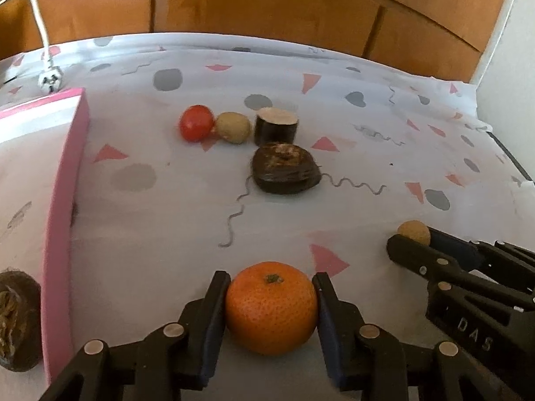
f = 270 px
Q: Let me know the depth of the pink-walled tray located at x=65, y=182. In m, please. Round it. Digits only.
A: 0.13
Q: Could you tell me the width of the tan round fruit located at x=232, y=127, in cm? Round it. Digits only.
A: 3
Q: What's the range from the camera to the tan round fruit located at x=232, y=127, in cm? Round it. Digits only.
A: 20
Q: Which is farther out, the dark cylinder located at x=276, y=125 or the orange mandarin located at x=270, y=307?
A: dark cylinder
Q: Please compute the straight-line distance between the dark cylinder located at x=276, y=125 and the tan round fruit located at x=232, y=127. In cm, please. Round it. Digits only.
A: 3
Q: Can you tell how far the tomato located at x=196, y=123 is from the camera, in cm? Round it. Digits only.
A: 19
